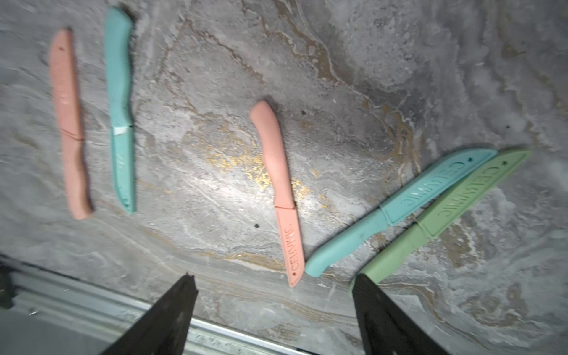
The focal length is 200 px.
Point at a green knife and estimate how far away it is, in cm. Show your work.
Pixel: (450, 206)
Endpoints: (435, 201), (453, 222)
Size in pixels = sqrt((453 - 435)^2 + (222 - 201)^2) = 28 px
Actual size ≈ 2.2 cm
Depth = focal length * actual size / size in pixels = 200 * 2.2 / 28 = 15.7 cm
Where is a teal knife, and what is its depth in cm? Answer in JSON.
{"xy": [119, 24], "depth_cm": 15.4}
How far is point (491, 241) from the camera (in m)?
0.168
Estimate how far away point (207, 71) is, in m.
0.161
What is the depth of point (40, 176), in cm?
21.6
